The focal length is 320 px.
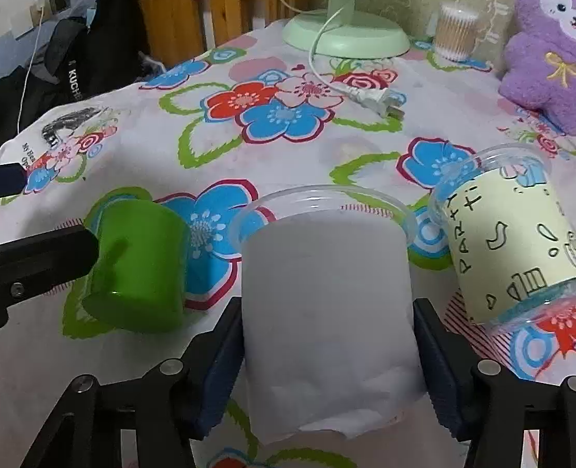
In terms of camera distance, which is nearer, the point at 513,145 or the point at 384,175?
the point at 384,175

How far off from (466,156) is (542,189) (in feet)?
0.398

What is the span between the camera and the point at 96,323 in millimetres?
150

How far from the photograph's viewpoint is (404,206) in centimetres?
18.7

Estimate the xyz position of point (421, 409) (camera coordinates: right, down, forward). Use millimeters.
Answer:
(57, 80, 118)

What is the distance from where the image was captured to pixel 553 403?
0.052 meters

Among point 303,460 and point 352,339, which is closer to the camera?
point 352,339

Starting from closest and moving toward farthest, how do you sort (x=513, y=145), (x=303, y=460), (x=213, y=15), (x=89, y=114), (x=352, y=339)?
(x=352, y=339) < (x=303, y=460) < (x=513, y=145) < (x=89, y=114) < (x=213, y=15)

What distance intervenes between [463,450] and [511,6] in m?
0.476

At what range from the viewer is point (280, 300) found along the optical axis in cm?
9.3

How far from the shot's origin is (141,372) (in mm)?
135

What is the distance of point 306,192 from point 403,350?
0.128 m

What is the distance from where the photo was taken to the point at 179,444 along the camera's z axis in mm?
54

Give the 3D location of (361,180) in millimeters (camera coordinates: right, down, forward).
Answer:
(47, -35, 201)

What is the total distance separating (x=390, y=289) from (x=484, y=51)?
0.436 meters

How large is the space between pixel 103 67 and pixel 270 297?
857 mm

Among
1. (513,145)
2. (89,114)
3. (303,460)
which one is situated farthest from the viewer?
(89,114)

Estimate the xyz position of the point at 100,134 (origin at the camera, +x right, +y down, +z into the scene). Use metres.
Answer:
(-0.179, -0.090, 0.252)

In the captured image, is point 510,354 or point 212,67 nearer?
point 510,354

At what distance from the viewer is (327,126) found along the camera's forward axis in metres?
0.238

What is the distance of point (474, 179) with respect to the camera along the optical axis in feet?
0.404

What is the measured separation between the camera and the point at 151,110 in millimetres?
270

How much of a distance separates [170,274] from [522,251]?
0.142m
